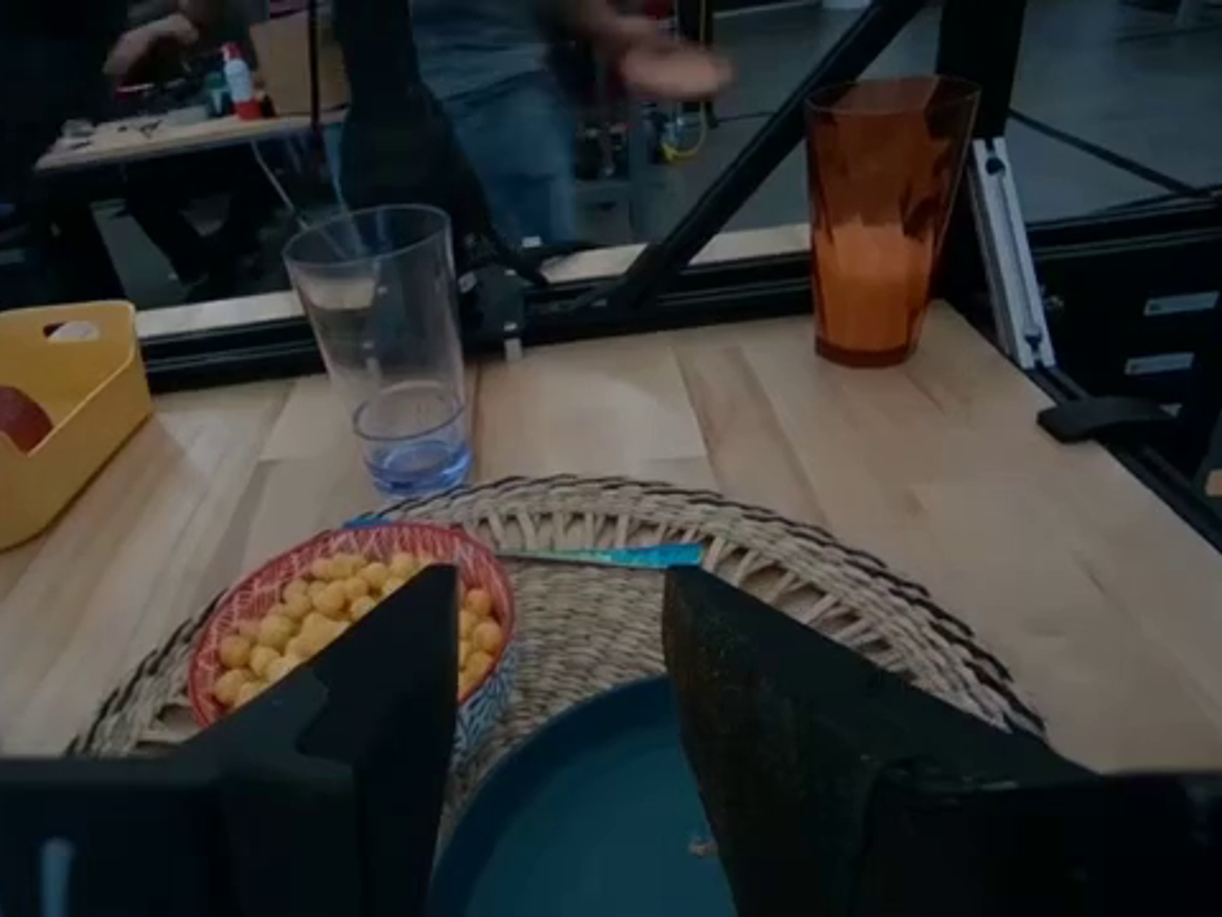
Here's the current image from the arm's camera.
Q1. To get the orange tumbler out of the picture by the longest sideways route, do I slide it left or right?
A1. left

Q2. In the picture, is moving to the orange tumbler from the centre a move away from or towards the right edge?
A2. towards

